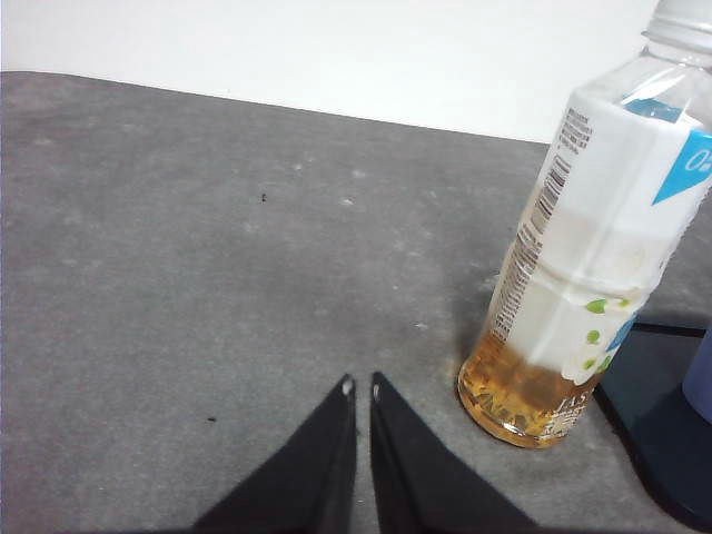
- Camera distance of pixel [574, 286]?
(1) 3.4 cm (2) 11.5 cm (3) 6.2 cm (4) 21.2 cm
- 4
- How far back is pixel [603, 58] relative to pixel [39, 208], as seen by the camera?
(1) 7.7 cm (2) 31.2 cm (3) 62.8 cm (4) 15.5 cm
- 2
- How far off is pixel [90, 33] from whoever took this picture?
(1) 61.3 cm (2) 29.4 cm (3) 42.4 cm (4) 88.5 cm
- 1
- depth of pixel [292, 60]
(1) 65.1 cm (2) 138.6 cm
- 1
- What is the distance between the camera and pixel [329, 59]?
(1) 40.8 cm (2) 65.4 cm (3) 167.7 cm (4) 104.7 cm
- 2
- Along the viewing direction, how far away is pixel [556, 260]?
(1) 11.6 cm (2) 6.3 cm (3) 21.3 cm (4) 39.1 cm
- 3
